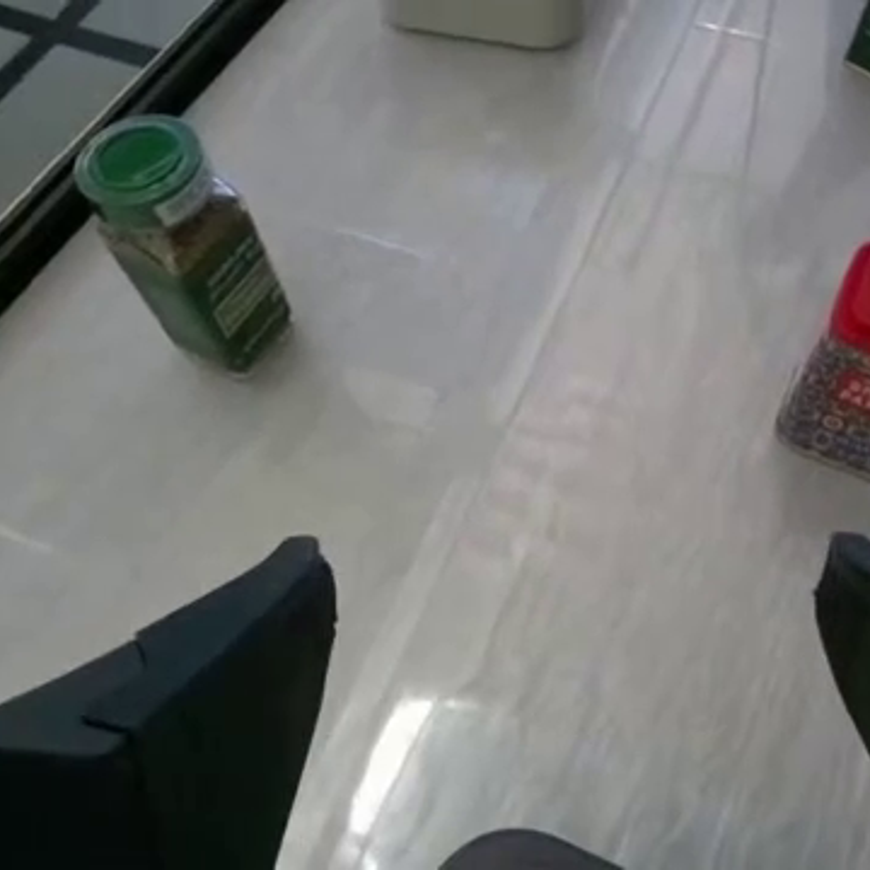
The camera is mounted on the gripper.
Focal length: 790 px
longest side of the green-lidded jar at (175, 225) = 108 mm
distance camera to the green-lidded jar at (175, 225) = 293 mm
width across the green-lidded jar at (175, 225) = 57 mm
